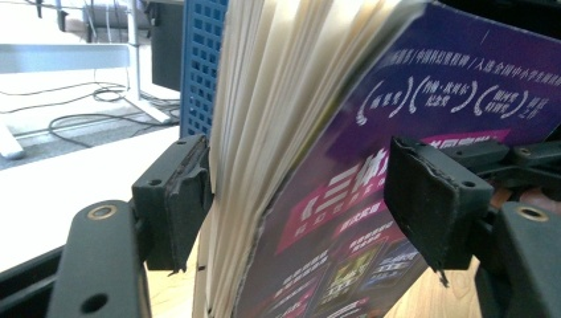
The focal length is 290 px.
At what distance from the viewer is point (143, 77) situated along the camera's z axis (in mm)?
2135

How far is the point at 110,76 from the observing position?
2.170 metres

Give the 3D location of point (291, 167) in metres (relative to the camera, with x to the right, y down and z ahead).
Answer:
(0.004, 0.003, 0.096)

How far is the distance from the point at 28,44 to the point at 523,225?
1.886m

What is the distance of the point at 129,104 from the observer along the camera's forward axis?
1873 mm

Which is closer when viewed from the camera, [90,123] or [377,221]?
[377,221]

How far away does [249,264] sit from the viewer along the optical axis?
111 millimetres

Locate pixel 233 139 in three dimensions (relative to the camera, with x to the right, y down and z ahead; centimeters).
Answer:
(-1.6, -0.7, 10.4)

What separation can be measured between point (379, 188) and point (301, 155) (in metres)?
0.058

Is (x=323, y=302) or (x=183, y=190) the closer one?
(x=183, y=190)

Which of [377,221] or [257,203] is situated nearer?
[257,203]

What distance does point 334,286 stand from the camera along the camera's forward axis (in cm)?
17.4

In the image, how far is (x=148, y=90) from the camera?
2064 millimetres

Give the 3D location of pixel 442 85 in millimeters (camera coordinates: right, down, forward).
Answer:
(64, -28, 111)

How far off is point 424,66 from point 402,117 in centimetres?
1.9

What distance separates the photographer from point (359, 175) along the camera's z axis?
11.5 cm

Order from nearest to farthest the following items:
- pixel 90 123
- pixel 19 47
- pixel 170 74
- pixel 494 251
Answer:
pixel 494 251, pixel 19 47, pixel 90 123, pixel 170 74

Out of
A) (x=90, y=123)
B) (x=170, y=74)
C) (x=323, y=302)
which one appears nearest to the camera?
(x=323, y=302)

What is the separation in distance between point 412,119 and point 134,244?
0.348 ft

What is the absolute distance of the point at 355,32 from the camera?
3.32 inches

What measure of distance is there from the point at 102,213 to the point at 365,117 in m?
0.084

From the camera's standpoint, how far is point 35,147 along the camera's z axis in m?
1.315
